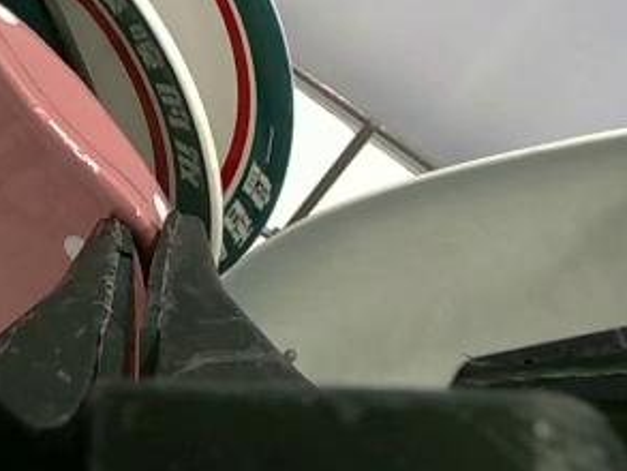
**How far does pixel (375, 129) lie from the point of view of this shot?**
roughly 62.0cm

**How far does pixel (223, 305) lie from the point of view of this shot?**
roughly 10.1cm

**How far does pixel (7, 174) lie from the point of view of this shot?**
roughly 14.9cm

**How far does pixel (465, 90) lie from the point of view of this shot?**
roughly 62.9cm

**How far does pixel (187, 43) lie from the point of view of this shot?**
roughly 28.0cm

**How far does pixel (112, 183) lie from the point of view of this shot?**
roughly 13.6cm

